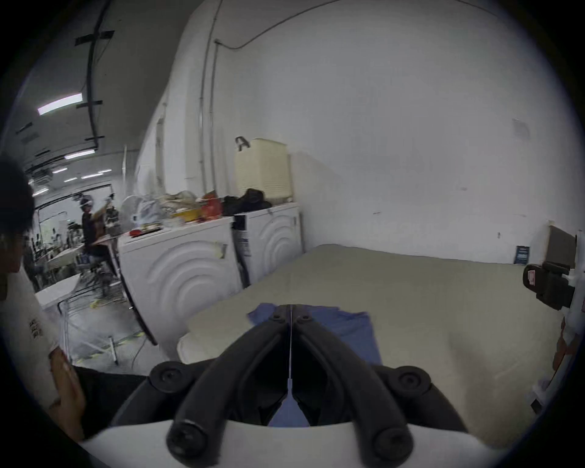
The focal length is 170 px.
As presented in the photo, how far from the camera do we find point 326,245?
132.9 cm

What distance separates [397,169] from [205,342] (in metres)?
1.369

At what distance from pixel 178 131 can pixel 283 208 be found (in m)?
1.455

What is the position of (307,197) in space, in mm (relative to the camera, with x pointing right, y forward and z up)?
(124, 1425, 315)

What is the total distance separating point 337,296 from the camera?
68.1 centimetres

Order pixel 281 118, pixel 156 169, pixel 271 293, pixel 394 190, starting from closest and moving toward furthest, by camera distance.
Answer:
pixel 271 293, pixel 394 190, pixel 281 118, pixel 156 169

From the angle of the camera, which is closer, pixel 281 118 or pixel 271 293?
pixel 271 293

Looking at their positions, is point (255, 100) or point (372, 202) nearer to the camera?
point (372, 202)

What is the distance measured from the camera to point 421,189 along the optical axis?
908 millimetres

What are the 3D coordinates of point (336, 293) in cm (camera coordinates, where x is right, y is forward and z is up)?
(18.7, 70.0, -25.1)

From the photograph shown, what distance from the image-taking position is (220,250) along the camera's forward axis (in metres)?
0.791

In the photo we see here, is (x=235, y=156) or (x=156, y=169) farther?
(x=156, y=169)

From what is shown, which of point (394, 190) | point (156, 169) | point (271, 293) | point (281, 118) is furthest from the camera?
point (156, 169)

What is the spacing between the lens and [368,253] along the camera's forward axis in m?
1.123

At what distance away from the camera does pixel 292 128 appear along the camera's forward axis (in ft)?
4.374

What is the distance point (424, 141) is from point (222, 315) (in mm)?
1480

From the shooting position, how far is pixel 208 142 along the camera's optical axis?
4.891 ft

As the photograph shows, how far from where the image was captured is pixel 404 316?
1.597ft

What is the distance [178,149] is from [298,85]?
1.319 meters

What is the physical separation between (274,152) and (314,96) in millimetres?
611

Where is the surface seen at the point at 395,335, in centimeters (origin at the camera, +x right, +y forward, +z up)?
(31.7, 41.5, -31.2)

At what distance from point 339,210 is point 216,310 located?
3.521 ft

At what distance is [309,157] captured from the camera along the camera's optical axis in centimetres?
132.0
